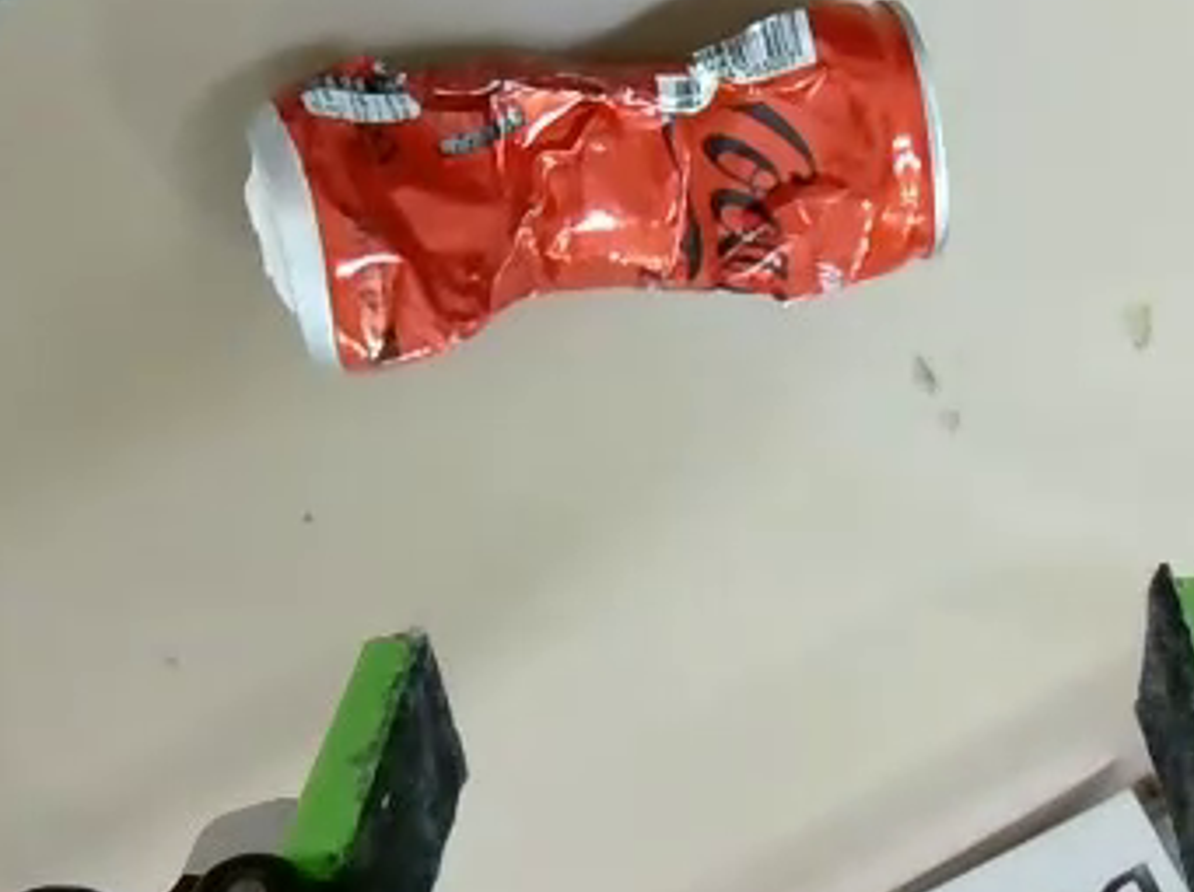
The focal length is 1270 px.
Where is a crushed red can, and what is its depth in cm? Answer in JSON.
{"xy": [597, 183], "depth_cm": 22.1}
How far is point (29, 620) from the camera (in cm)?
28.5
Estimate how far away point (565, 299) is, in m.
0.272
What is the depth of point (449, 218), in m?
0.216
